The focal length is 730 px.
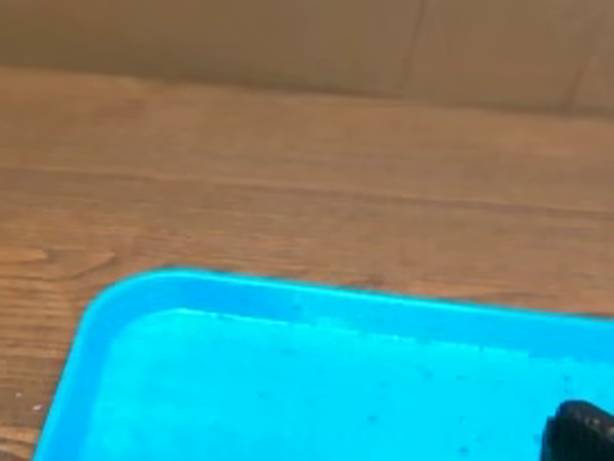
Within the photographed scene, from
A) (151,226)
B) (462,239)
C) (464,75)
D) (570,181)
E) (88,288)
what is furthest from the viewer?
(464,75)

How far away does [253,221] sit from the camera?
1.462ft

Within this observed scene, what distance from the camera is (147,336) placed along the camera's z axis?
34.4 centimetres

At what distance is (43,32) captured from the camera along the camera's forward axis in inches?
22.50

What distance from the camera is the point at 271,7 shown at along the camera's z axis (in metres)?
0.575

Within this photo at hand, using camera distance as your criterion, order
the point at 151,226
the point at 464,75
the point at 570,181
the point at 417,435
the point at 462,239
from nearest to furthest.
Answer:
the point at 417,435 < the point at 151,226 < the point at 462,239 < the point at 570,181 < the point at 464,75

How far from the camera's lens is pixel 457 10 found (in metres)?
0.590

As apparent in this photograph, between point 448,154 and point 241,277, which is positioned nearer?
point 241,277

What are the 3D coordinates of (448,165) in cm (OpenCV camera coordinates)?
(9.8, -4.7, 54.2)

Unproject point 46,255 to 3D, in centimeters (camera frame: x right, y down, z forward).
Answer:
(-14.3, 1.4, 38.6)

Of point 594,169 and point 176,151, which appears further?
point 594,169

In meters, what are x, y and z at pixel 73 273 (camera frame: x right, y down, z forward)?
(-0.124, 0.023, 0.377)

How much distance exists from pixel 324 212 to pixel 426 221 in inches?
2.52

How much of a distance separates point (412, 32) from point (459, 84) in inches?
2.52

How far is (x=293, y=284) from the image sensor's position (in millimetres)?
375

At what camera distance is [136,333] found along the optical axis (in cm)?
34.4

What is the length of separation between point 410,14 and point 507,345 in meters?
0.308

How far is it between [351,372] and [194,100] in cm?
30.1

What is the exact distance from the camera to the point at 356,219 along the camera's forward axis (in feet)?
1.529

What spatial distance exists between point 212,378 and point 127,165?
7.82 inches

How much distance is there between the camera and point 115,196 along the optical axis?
44.3 centimetres

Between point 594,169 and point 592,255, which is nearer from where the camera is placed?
point 592,255

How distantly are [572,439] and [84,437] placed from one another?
234 millimetres
